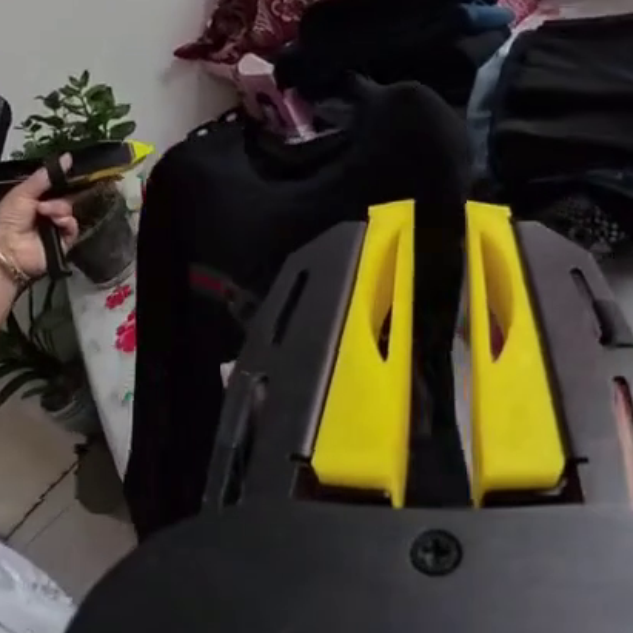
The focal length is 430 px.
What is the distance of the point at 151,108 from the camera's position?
1220 mm

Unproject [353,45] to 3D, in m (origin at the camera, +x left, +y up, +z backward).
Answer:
(-0.042, 0.413, -0.578)

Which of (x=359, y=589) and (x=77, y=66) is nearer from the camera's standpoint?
(x=359, y=589)

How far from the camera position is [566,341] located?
7.0 centimetres

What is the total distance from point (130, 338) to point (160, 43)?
89.9cm

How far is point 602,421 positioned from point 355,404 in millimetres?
41

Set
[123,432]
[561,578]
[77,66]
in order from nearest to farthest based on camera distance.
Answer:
[561,578] < [123,432] < [77,66]

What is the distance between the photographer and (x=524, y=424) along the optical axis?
0.064 meters

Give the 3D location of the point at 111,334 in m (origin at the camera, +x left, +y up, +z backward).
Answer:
(0.431, -0.052, -0.885)

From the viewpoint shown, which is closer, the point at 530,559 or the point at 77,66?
the point at 530,559

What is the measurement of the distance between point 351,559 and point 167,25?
1.463m

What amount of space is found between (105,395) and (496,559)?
2.780ft

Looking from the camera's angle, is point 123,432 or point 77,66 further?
point 77,66

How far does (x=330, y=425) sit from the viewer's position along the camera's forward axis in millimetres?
73

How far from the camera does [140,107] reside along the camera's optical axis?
1.203m

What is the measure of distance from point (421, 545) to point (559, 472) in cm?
2.4

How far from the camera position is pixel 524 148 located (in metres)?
0.377

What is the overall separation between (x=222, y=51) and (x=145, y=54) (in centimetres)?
24.4

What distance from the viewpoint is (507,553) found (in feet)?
0.157

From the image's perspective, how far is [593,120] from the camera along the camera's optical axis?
0.325m

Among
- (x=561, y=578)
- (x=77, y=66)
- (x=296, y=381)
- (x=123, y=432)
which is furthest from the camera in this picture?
(x=77, y=66)

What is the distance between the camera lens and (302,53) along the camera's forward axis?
625mm

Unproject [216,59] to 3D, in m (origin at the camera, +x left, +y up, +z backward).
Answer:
(0.338, 0.744, -1.149)
